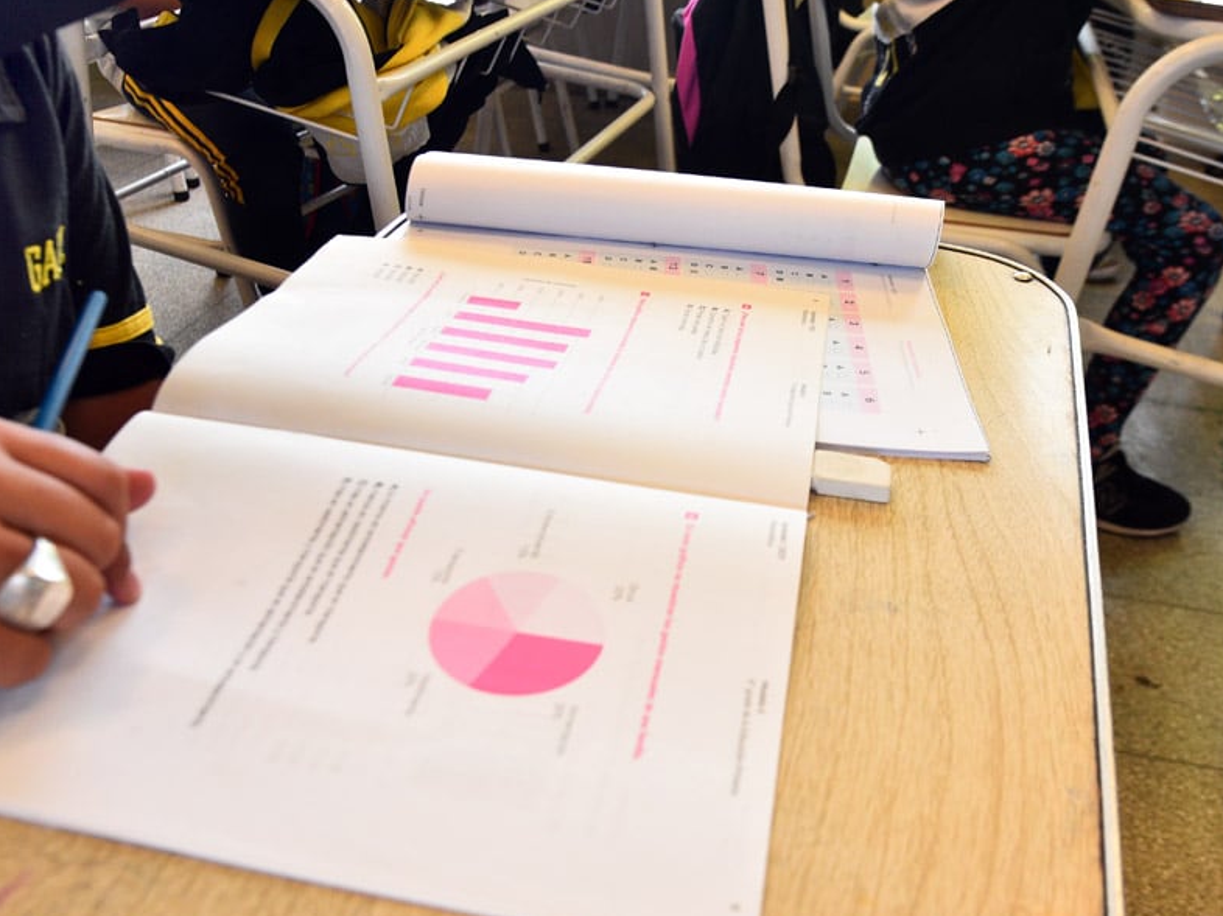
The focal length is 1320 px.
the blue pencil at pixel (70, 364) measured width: 0.007 meters
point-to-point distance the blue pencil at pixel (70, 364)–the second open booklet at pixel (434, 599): 0.163 meters
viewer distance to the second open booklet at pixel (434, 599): 0.455 meters
